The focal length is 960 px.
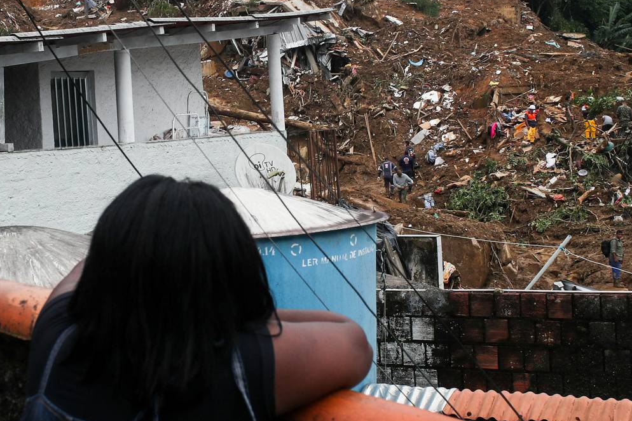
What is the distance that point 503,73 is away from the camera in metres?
27.5

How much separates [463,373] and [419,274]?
2681 mm

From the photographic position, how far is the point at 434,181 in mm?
23715

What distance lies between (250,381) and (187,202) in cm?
29

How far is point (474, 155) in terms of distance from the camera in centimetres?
2441

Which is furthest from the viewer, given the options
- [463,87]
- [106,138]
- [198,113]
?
[463,87]

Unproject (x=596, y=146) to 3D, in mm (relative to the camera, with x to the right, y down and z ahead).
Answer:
(6642, -1551, 23466)

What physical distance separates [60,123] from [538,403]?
7873 mm

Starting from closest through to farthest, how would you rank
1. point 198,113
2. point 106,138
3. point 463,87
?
1. point 106,138
2. point 198,113
3. point 463,87

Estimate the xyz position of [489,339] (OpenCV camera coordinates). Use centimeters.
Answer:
(188, 140, 1078)

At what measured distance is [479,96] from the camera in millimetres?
26799

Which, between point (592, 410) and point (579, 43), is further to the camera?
point (579, 43)

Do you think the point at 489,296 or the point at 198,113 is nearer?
the point at 489,296

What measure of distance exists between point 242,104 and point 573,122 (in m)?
8.48

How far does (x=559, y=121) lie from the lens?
25.0 meters

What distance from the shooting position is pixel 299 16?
14675 mm

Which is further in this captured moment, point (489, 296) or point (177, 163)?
point (177, 163)

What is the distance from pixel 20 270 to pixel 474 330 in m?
5.86

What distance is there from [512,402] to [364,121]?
20.1 meters

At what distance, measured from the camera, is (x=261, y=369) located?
1.49 m

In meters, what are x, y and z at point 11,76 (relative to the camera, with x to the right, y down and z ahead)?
(-3.97, -1.74, 12.11)

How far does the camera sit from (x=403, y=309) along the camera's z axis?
11.2 metres

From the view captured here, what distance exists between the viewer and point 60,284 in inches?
68.7
